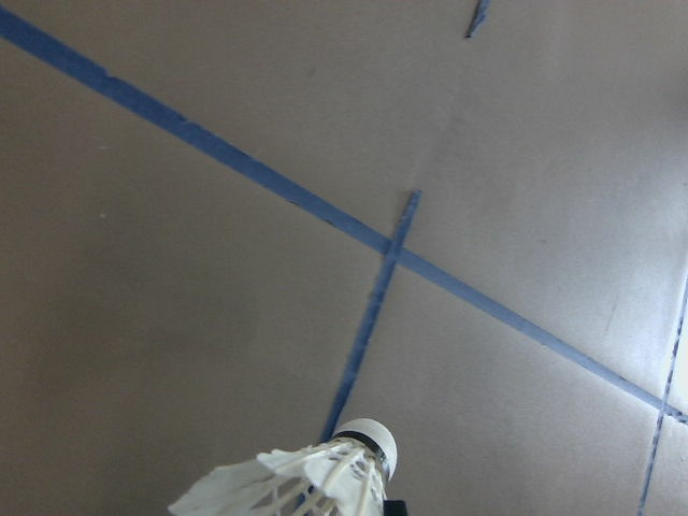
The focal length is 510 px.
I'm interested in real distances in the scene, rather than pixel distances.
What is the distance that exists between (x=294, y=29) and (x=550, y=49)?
0.223 metres

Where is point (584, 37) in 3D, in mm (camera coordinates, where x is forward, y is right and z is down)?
(402, 190, -183)

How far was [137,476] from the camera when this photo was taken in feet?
0.716

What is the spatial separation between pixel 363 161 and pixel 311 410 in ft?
0.451

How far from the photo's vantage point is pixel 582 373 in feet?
1.368

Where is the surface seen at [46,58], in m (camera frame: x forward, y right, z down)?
(0.191, -0.113, -0.079)

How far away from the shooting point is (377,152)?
0.286m

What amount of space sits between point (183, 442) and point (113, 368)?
48 millimetres

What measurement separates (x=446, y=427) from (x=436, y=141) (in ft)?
0.597

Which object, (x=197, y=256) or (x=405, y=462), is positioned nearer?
(x=197, y=256)

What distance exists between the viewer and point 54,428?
0.199 metres

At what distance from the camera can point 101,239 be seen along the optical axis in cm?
20.6

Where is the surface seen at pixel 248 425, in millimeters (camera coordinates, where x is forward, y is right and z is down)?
(247, -47, 77)

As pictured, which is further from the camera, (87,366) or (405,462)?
(405,462)

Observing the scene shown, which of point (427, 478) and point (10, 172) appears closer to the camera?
point (10, 172)

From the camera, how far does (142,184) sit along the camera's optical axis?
21.4 centimetres

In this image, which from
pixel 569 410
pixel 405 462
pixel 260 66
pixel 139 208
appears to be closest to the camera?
pixel 139 208

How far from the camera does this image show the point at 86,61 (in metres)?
0.199

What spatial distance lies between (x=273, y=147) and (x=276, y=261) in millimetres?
56

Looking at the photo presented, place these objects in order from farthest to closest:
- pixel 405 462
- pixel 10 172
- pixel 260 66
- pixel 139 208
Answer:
pixel 405 462, pixel 260 66, pixel 139 208, pixel 10 172

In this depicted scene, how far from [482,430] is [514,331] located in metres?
0.073

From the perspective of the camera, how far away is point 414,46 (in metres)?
0.299

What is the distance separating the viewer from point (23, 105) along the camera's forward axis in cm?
18.8
